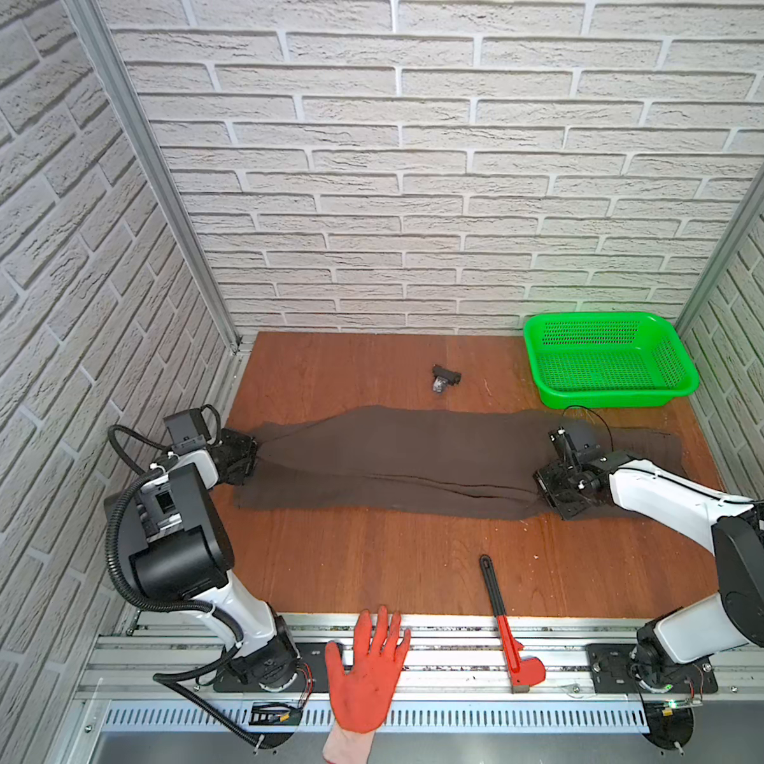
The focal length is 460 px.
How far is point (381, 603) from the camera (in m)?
0.817
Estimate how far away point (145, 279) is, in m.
0.897
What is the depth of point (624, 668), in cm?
75.4
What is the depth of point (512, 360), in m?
1.212
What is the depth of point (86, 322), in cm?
73.8
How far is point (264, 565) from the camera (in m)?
0.863
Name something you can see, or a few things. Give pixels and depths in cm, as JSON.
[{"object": "red work glove", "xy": [369, 688], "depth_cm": 71.8}, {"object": "small black clamp part", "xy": [442, 377], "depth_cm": 113.9}, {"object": "green plastic basket", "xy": [629, 359], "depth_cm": 121.9}, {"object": "red black pipe wrench", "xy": [523, 672], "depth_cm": 74.3}]
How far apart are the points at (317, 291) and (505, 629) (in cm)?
86.6
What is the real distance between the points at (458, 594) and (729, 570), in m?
0.479
